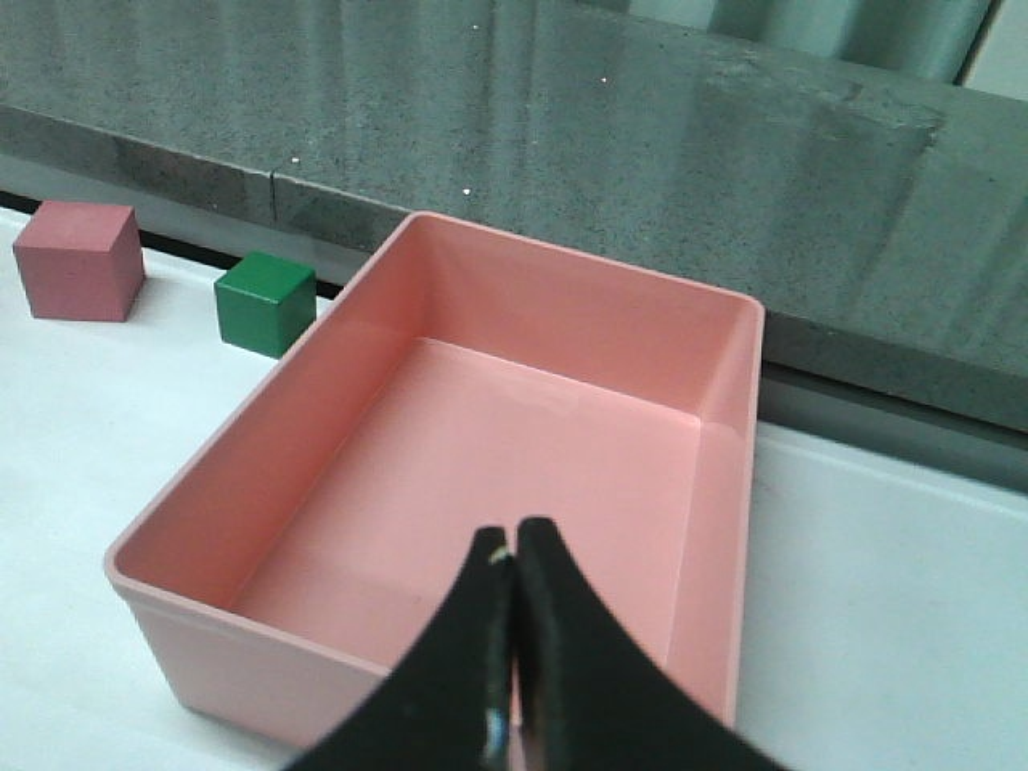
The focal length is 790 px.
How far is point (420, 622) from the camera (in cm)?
40.1
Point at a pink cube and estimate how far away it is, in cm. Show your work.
Location: (81, 256)
Edge pixels: (78, 203), (78, 318)
Span in pixels = 318 - 203 = 115 px
Physical span: about 8.1 cm
Depth = focal length * physical span / span in pixels = 790 * 8.1 / 115 = 55.6 cm
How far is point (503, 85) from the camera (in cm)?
76.5
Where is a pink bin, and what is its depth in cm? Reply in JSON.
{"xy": [493, 378], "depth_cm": 55.8}
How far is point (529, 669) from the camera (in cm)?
9.0
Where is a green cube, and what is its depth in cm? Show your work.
Location: (265, 296)
Edge pixels: (249, 349), (278, 257)
Span in pixels = sqrt((278 - 249)^2 + (349 - 257)^2) = 96 px
Physical span: about 6.7 cm
Depth = focal length * physical span / span in pixels = 790 * 6.7 / 96 = 55.1 cm
